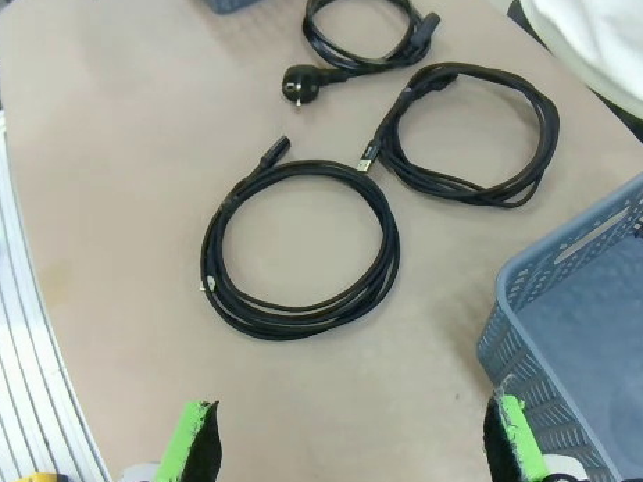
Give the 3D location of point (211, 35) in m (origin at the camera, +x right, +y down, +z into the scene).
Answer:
(-0.136, -0.251, 0.573)

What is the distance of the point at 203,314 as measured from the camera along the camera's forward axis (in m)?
0.411

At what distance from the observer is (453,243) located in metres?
0.417

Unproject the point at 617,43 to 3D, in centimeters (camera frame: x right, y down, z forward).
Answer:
(29.5, -20.6, 42.3)

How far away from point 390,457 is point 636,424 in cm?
20.2

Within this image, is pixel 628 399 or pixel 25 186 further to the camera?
pixel 25 186

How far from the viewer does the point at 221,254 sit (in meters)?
0.423

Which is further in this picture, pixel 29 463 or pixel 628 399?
pixel 29 463

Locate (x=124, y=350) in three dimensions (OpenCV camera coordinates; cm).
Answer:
(-17.1, 9.2, 40.4)

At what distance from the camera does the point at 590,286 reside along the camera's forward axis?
382 mm

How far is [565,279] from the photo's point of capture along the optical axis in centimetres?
38.8

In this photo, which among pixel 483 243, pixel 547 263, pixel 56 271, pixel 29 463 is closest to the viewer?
pixel 547 263

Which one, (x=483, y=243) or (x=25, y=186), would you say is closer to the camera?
(x=483, y=243)

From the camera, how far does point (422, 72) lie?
48.2cm

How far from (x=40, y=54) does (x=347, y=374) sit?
1.964 feet

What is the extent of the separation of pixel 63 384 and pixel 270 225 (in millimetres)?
331

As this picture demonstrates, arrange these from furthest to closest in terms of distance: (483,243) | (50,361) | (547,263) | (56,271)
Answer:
(50,361) > (56,271) > (483,243) > (547,263)

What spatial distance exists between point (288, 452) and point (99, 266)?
0.244 meters

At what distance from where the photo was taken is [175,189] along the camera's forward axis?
471 mm

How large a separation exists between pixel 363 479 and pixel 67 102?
0.530m

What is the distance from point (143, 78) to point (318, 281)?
13.24 inches

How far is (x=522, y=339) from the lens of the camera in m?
0.266

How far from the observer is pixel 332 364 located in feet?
1.254
